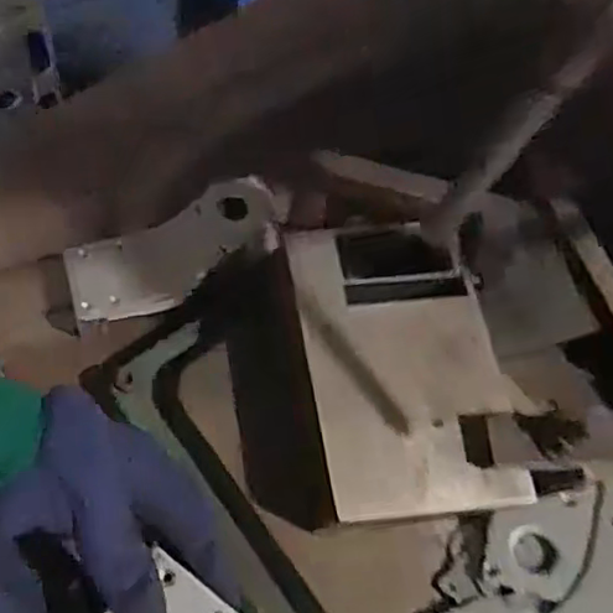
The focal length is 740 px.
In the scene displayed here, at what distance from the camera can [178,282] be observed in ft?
1.88

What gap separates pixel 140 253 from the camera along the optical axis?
566mm

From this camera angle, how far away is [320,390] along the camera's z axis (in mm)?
468

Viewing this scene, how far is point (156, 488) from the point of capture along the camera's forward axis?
0.38 m

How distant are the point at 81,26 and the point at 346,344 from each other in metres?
0.70

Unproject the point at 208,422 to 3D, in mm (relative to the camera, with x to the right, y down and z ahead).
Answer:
(-71, 79, 514)

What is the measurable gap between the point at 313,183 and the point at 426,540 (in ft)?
0.80

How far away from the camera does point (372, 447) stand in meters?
0.46

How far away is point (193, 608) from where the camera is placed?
1.188ft

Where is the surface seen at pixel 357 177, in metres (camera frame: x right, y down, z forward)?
(0.030, -0.088, 0.511)

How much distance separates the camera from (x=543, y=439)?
45.5cm

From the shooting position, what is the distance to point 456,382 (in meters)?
0.48

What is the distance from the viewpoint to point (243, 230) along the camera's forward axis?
1.948ft

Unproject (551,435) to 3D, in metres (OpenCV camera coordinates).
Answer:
(0.130, 0.070, 0.452)

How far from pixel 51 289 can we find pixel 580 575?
0.43 meters

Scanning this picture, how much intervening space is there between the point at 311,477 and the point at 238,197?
0.22 meters

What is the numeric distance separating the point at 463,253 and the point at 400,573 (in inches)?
8.26
